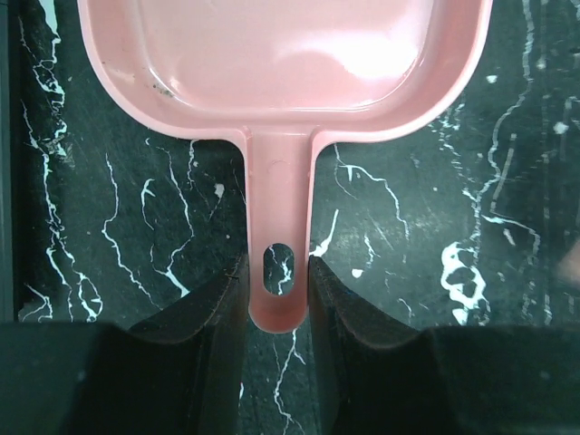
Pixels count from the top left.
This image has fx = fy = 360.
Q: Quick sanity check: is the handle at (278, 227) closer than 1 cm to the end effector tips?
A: No.
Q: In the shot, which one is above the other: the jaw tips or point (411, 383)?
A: The jaw tips.
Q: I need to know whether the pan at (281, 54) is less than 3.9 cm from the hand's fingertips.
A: No.
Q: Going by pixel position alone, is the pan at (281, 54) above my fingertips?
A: Yes.
